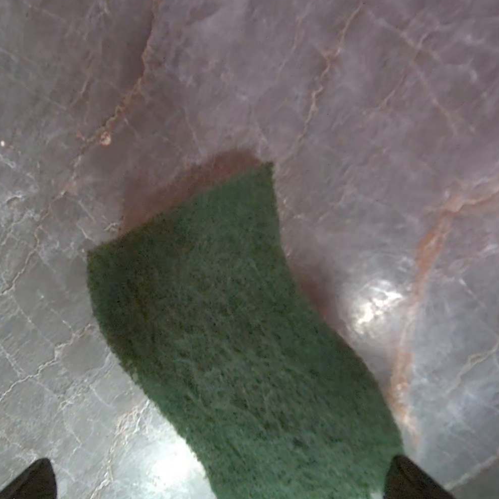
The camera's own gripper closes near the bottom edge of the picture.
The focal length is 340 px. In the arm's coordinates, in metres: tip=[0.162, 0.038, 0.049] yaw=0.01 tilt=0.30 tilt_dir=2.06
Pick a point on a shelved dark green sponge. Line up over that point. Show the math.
Shelved dark green sponge: at (260, 385)
Where the gripper would land: (227, 434)
Gap right in the image: about 0.011 m
Gap up in the image: about 0.017 m
Image right, in the arm's axes = (cos(yaw), sin(yaw)) = (cos(0.01), sin(0.01)) = (1.000, 0.010)
Image up, in the arm's axes = (-sin(yaw), cos(yaw)) = (-0.010, 1.000)
Move = gap right * image right + gap up * image up = 0.011 * (1.000, 0.010) + 0.017 * (-0.010, 1.000) = (0.011, 0.017) m
Goal = tip + move = (0.162, 0.038) + (0.011, 0.017) = (0.173, 0.055) m
Length of the move = sqrt(0.011^2 + 0.017^2) = 0.02025 m
Already lined up (within 0.02 m)? 0.02025 >= 0.02, so no
